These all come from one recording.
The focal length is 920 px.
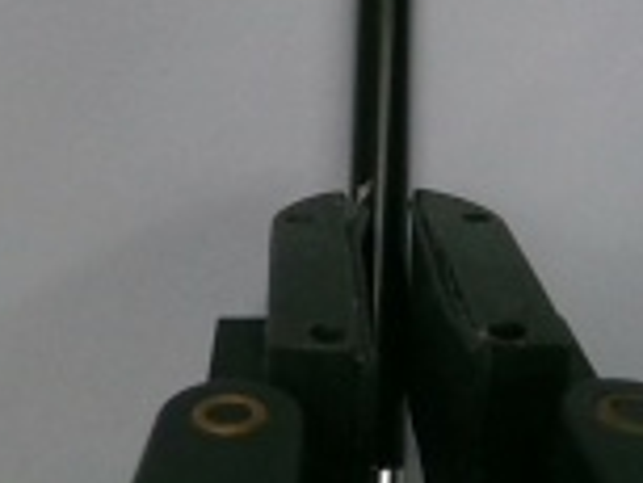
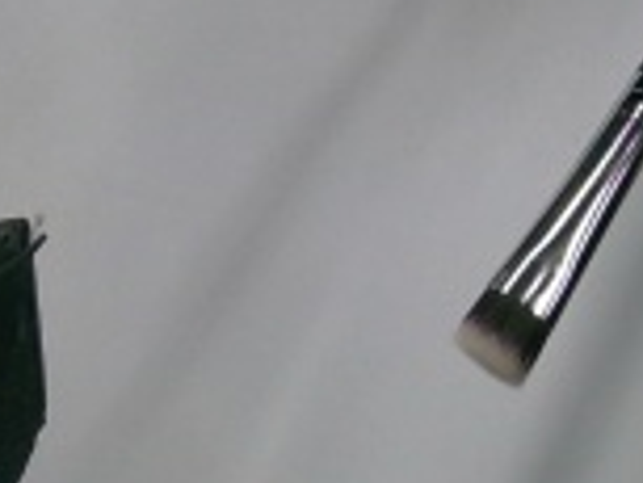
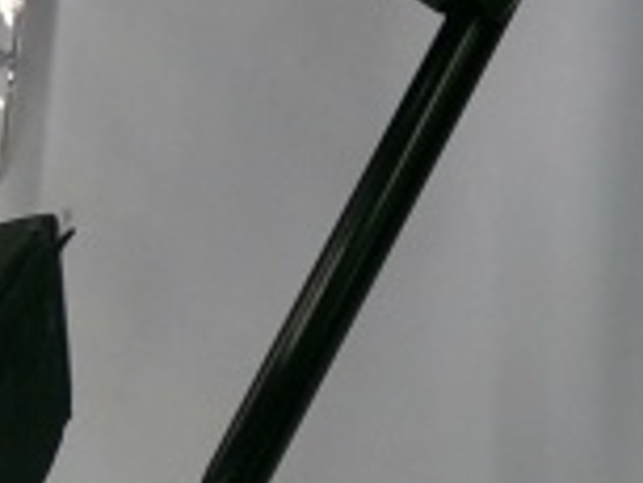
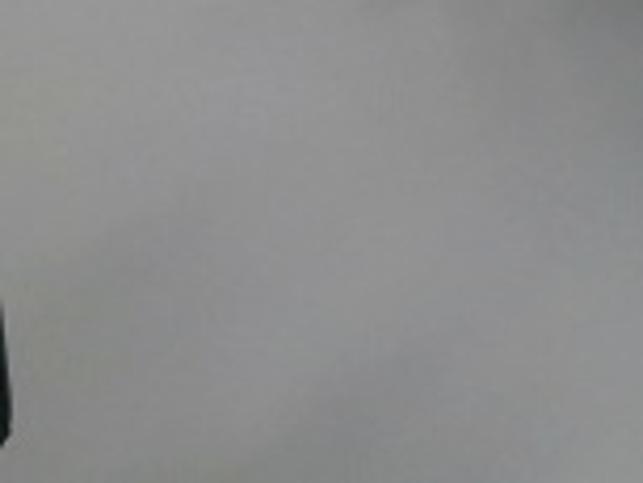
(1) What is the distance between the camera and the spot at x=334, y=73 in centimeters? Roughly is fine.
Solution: 27 cm from the camera.
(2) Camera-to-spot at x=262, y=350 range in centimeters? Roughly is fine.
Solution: Roughly 21 cm from the viewpoint.
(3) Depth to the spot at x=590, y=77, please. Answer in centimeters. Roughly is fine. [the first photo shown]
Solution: The depth is 12 cm.
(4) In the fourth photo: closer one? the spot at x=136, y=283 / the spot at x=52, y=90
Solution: That would be the spot at x=136, y=283.
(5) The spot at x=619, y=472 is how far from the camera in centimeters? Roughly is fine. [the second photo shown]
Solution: The camera is 20 cm from the spot at x=619, y=472.
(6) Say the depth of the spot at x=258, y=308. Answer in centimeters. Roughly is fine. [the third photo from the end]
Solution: It's 21 cm away.
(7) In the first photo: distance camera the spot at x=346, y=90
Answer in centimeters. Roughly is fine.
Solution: Somewhere near 12 cm.
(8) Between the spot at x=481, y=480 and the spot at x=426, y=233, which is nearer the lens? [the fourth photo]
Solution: The nearer one is the spot at x=481, y=480.
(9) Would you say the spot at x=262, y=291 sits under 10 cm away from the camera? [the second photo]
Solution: No
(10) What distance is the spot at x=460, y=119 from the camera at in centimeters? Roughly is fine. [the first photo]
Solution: Maybe 12 cm.
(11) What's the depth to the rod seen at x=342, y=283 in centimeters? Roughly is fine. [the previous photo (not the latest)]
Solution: 11 cm, roughly.
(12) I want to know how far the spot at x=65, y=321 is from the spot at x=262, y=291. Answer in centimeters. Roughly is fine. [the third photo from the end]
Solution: Best guess: 5 cm.
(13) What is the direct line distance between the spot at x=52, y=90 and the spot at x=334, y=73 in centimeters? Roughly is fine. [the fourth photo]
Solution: roughly 8 cm
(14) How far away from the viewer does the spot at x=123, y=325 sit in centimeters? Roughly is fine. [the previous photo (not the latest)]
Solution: Roughly 26 cm.
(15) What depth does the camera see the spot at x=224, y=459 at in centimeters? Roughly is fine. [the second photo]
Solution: Maybe 20 cm.
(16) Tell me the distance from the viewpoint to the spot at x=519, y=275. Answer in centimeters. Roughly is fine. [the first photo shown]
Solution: Its depth is about 8 cm.
